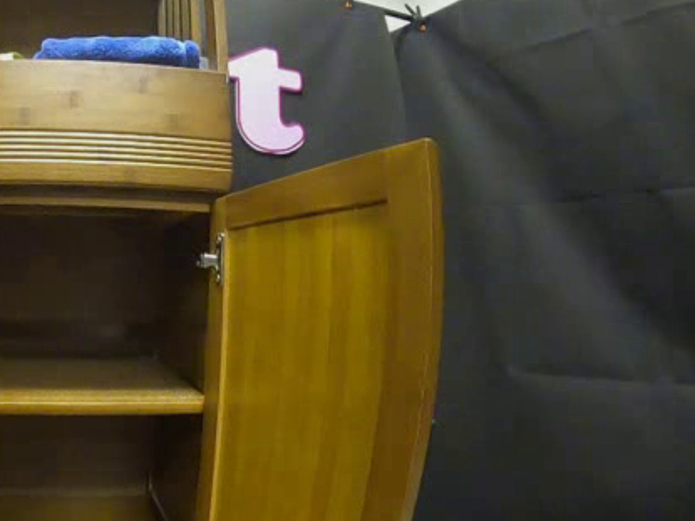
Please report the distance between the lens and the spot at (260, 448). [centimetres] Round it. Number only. 43
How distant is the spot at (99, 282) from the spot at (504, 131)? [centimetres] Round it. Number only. 98
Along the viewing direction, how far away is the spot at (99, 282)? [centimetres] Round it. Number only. 78
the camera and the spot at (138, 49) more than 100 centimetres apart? no
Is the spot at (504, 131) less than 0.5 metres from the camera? no
